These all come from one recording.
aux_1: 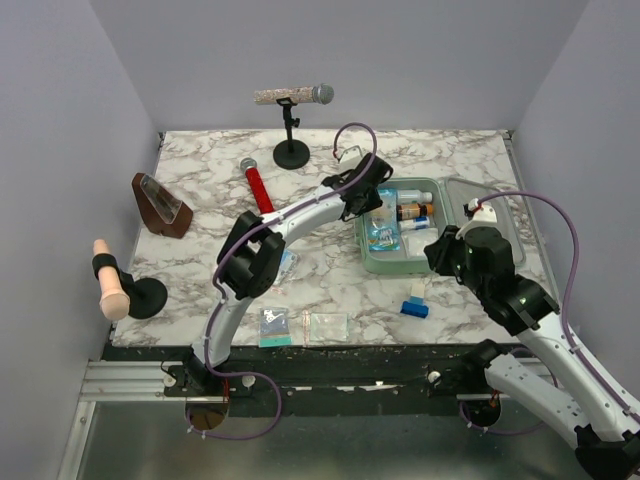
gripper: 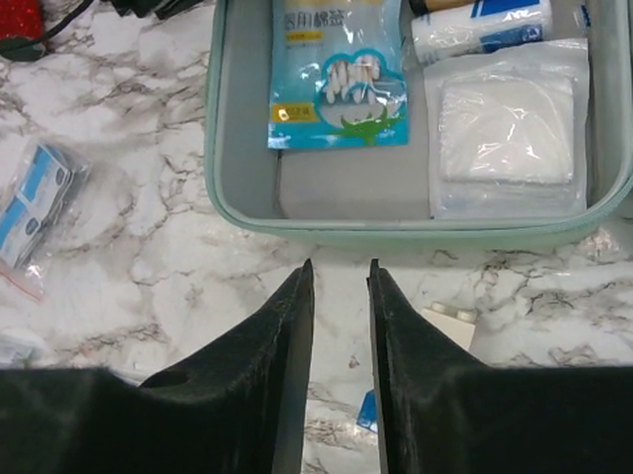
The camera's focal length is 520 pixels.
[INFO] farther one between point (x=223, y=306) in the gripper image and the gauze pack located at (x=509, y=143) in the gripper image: Point (x=223, y=306) in the gripper image.
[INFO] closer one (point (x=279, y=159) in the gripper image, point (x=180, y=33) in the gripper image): Point (x=279, y=159) in the gripper image.
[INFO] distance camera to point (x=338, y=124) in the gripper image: 34 centimetres.
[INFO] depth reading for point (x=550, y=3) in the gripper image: 30 centimetres.
